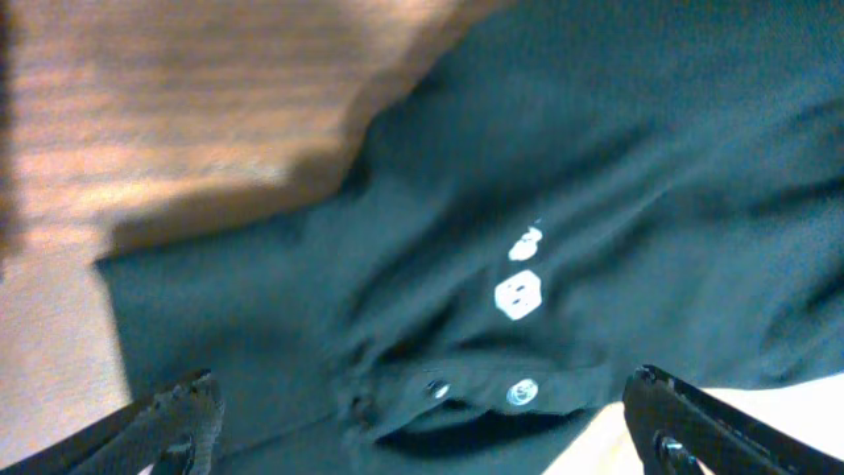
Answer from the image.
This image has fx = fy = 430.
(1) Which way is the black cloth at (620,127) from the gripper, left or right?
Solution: Easy: right.
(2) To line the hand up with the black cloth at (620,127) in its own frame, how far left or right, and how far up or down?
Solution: Go 10.8 centimeters to the right and 2.3 centimeters up.
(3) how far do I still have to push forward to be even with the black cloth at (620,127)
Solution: 16.8 centimeters more.
